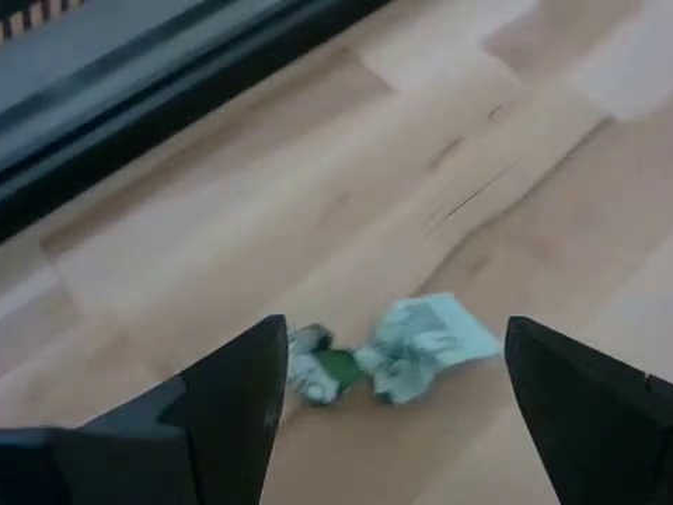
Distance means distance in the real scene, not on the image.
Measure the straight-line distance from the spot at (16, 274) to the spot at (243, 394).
Straight line: 16.6 centimetres.
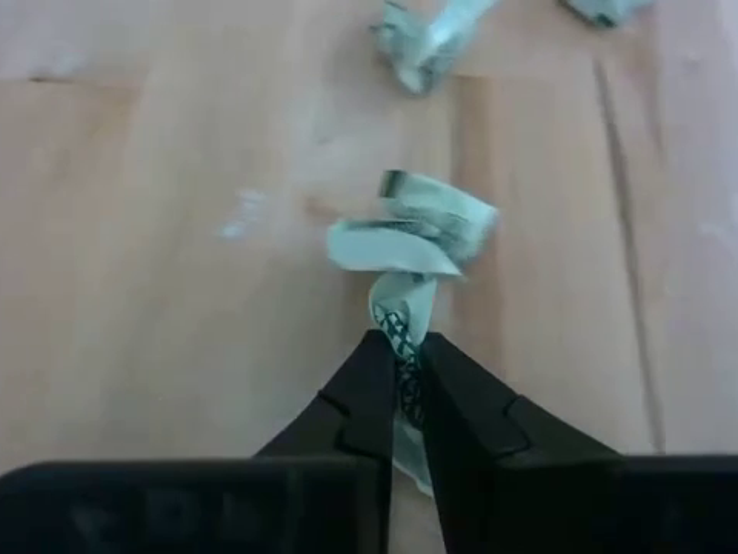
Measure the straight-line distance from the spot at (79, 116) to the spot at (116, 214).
Straight line: 3.5 centimetres.
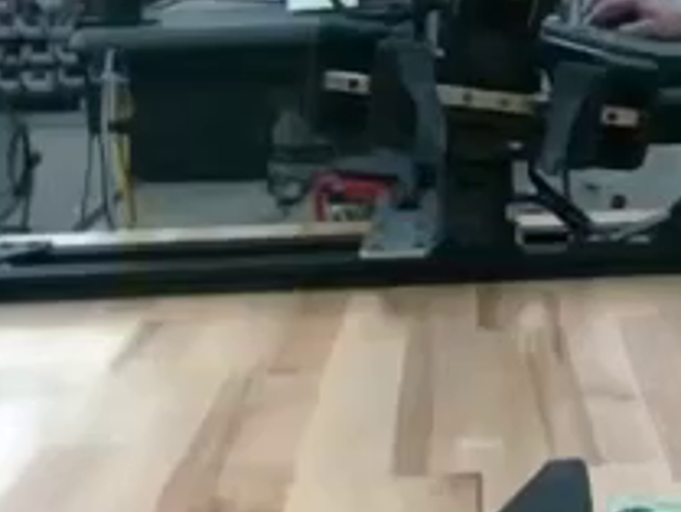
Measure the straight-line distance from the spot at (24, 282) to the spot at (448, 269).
Straight line: 29.1 centimetres.
